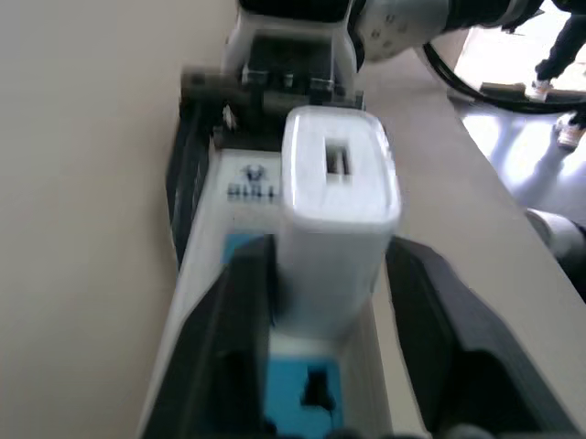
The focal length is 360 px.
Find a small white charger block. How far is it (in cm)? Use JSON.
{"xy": [341, 187], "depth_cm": 7.9}
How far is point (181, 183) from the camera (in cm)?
14.2
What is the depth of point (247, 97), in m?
0.149
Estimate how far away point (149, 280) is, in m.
0.151
